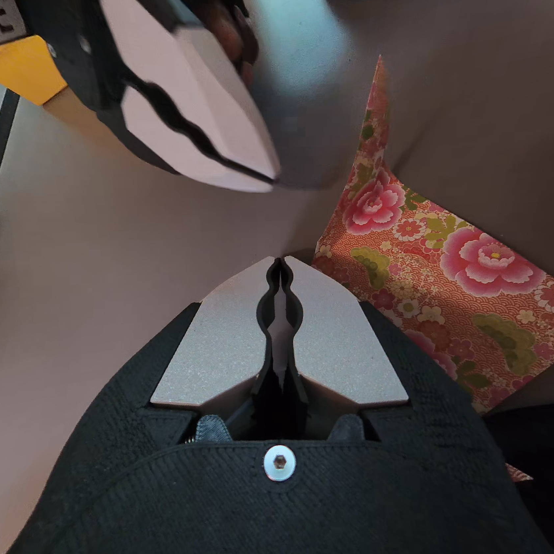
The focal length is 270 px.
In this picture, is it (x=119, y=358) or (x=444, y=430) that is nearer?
(x=444, y=430)

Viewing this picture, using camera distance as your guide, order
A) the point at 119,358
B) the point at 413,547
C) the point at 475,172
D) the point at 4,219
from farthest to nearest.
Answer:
1. the point at 4,219
2. the point at 119,358
3. the point at 475,172
4. the point at 413,547

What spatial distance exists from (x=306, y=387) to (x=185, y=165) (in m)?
0.118

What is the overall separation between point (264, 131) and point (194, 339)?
0.277ft

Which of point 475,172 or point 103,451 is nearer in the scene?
point 103,451

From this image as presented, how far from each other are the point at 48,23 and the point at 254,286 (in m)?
0.163

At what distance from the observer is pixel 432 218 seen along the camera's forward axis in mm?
122

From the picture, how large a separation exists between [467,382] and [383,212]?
8.2 cm

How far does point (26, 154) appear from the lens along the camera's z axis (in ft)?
1.039

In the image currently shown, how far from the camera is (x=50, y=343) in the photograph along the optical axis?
0.212m

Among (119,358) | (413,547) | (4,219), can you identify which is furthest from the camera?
(4,219)

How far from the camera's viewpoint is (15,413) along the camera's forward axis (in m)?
0.207

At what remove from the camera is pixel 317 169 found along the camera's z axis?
0.509ft

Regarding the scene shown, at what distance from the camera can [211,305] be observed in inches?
3.71

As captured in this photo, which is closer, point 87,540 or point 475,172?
point 87,540

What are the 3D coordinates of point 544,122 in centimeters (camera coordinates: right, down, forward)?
(11.6, -6.7, 11.4)

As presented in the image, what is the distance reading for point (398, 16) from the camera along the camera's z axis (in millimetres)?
159

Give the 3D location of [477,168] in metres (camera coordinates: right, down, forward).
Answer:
(0.092, -0.050, 0.121)

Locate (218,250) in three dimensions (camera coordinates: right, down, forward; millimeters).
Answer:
(-37, -17, 170)

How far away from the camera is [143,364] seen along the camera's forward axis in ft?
0.241

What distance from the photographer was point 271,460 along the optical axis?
5.0 centimetres

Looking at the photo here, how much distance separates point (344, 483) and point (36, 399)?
0.827ft

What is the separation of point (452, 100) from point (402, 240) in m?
0.077
